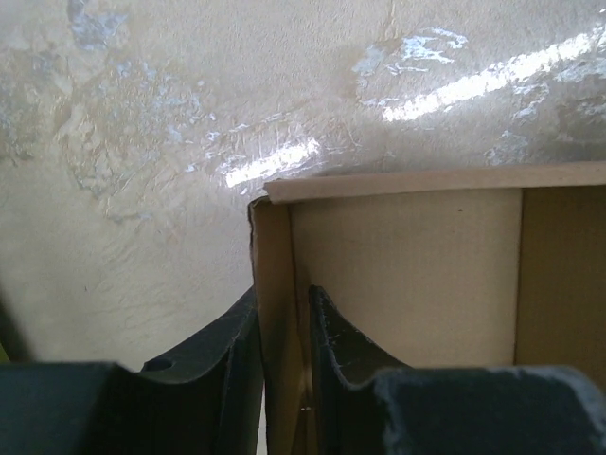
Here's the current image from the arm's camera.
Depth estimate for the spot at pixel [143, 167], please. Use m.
Somewhere near 0.189 m.
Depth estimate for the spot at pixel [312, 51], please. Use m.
Somewhere near 0.159 m.
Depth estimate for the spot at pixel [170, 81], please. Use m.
Somewhere near 0.176 m.
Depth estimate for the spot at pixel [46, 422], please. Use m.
Somewhere near 0.030 m.
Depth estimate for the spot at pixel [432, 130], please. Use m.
Somewhere near 0.156 m.
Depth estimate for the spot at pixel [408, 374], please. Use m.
Somewhere near 0.033 m.
